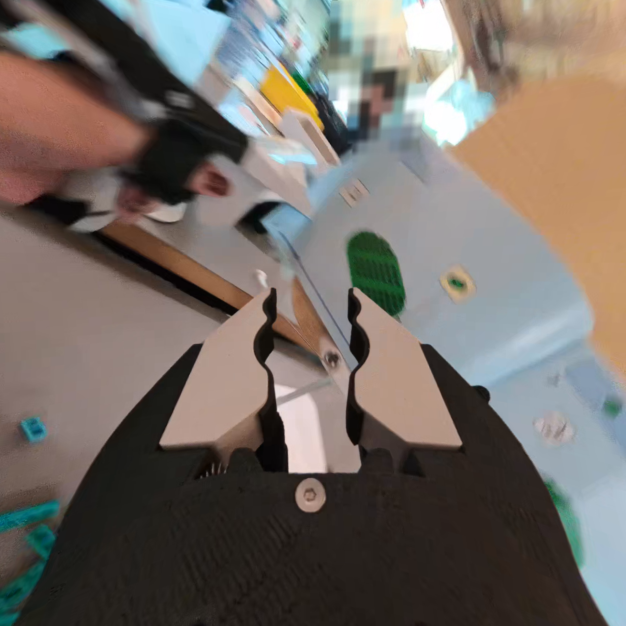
depth reading for point (433, 270)	16.9 cm.
point (51, 4) camera distance	9.9 cm.
distance from camera to point (259, 331)	10.0 cm.
dist point (17, 535) to point (433, 270)	29.0 cm.
sensor-to-point (319, 349) distance	18.8 cm.
depth to point (34, 466)	16.7 cm.
point (81, 220) z-depth	15.6 cm.
sensor-to-point (17, 535) distance	14.9 cm.
